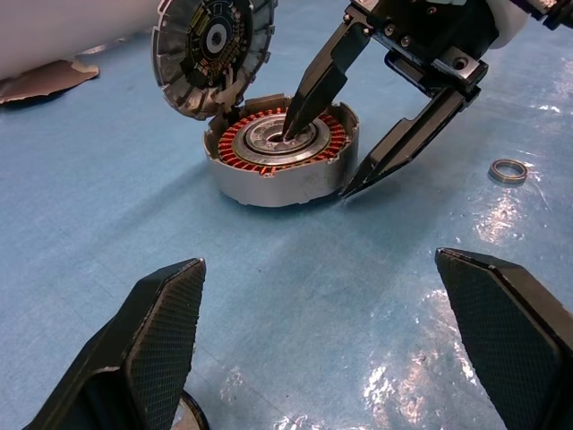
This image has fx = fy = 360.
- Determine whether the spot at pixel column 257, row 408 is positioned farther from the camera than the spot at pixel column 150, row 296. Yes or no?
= yes
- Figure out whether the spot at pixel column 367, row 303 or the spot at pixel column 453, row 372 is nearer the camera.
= spot at pixel column 453, row 372
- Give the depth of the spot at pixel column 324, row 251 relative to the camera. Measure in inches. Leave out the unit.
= 6.8
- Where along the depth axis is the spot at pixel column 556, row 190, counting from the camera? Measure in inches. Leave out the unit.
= 7.7
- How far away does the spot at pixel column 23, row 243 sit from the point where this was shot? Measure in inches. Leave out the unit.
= 7.6
